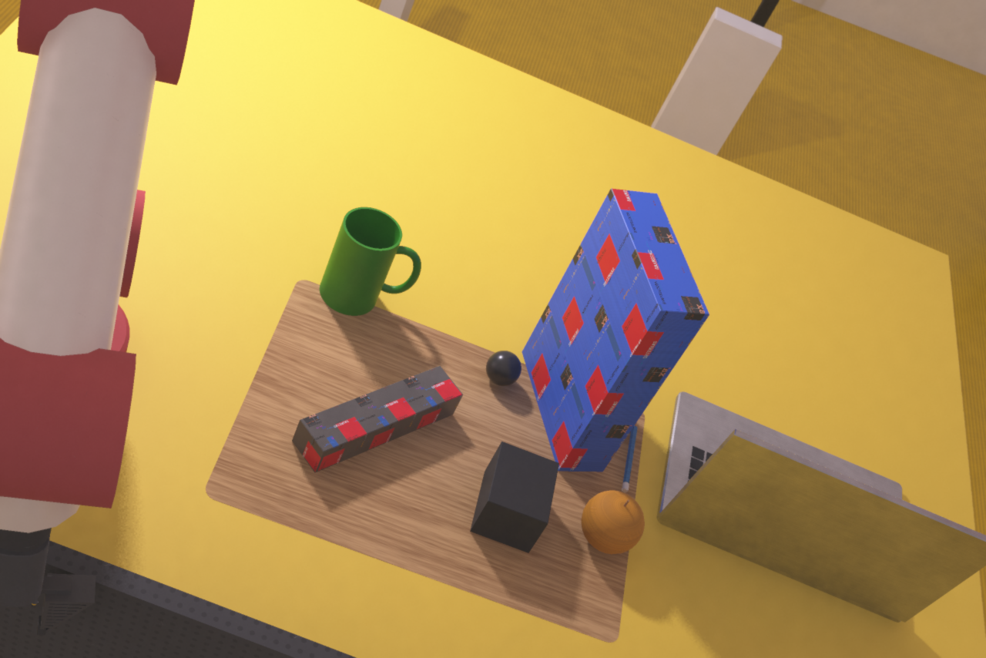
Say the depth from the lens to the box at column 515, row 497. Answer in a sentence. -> Along the camera's viewing axis, the box at column 515, row 497 is 1.35 m out.
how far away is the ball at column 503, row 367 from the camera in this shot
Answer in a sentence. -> Measured from the camera, the ball at column 503, row 367 is 1.51 m away.
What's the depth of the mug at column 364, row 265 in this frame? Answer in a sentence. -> The camera sees the mug at column 364, row 265 at a depth of 1.47 m.
